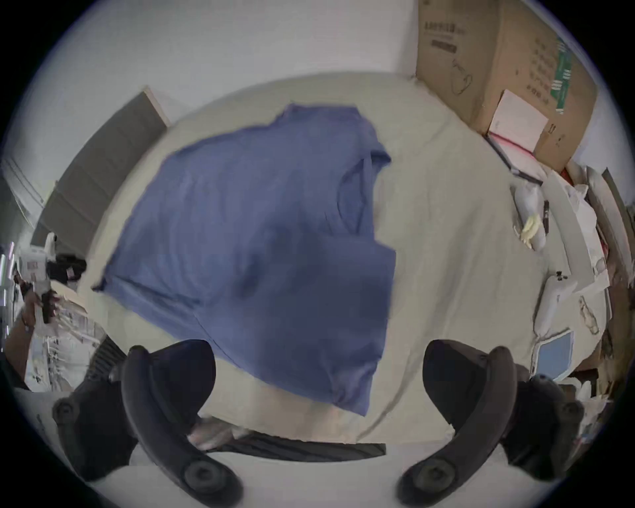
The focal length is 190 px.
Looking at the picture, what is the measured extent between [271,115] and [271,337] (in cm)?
53.4

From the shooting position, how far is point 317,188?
26.7cm

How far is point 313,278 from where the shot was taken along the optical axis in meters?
0.21

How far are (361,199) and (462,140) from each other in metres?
0.33

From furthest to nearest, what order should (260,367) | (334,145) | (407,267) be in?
(334,145), (407,267), (260,367)

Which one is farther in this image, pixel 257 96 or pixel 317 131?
pixel 257 96

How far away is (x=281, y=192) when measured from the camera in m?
0.27

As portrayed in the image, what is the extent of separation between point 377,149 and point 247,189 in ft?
0.78

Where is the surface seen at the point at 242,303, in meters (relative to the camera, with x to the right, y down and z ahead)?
(-0.089, 0.058, 0.207)

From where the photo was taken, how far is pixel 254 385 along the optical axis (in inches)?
6.75

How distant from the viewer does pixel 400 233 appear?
8.64 inches

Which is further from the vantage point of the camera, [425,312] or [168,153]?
[168,153]

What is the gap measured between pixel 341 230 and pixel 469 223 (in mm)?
189

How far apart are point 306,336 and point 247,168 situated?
0.31m

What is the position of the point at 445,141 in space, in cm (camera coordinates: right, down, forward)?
(27.1, -23.9, 28.9)

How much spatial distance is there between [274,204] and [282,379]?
0.752ft

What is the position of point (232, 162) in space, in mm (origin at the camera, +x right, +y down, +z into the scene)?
(-179, -194, 342)

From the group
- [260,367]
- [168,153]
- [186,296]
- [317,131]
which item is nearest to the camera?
[260,367]

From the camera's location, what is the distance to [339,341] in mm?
175

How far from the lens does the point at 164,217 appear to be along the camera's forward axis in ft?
1.05

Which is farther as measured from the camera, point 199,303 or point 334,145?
point 334,145

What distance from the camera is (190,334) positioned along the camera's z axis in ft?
0.64

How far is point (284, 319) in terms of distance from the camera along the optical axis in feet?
0.63
